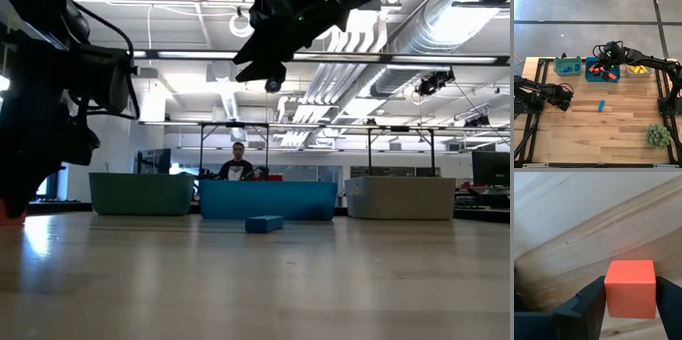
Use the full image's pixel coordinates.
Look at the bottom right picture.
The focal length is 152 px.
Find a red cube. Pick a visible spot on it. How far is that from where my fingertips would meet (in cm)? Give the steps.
Where the fingertips would meet: pixel (633, 283), depth ≈ 11.0 cm
Red cube: pixel (631, 288), depth ≈ 8.9 cm
Forward = object depth − fingertip depth = 8.9 − 11.0 = -2.1 cm
Right of the fingertips ≈ -0.3 cm
Down from the fingertips ≈ -0.1 cm
Distance = √(forward² + right² + down²) = √((-2.1)² + (-0.3)² + (-0.1)²) = 2.1 cm
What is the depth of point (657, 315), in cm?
13.3
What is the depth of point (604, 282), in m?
0.09
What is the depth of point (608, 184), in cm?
9.5
